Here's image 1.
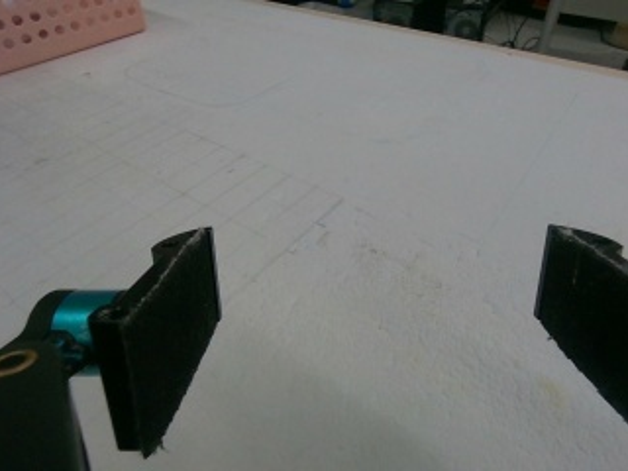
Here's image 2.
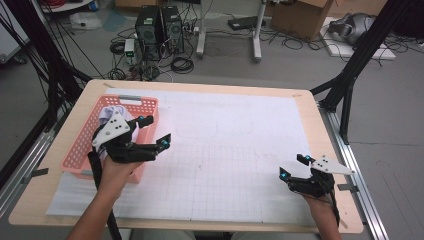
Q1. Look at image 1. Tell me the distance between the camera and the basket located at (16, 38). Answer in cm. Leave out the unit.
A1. 38.7

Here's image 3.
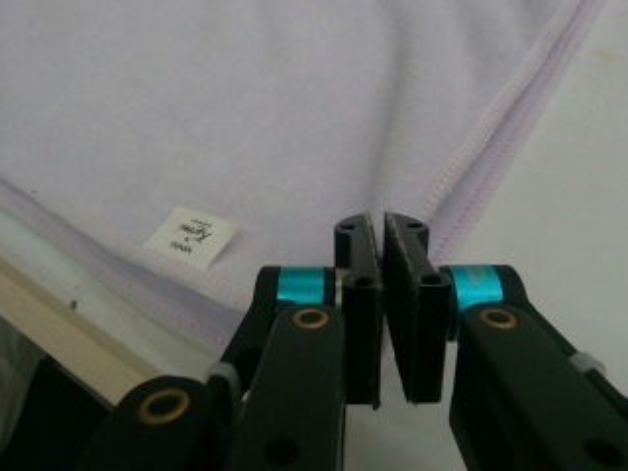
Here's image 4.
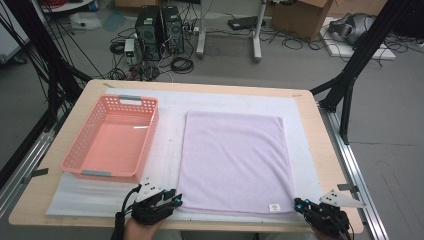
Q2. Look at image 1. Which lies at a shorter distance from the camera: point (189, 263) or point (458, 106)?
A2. point (189, 263)

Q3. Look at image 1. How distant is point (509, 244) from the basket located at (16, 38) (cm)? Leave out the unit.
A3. 44.1

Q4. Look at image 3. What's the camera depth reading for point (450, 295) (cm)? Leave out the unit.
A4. 7.5

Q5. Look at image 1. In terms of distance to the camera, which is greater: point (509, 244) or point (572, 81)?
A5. point (572, 81)

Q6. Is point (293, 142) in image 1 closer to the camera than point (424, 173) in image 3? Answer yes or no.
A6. No

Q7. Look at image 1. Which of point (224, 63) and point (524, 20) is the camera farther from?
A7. point (524, 20)

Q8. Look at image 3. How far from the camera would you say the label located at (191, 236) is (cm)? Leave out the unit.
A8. 15.6

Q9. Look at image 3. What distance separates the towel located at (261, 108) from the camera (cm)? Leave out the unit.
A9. 19.0

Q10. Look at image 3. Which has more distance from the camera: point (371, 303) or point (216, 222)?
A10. point (216, 222)

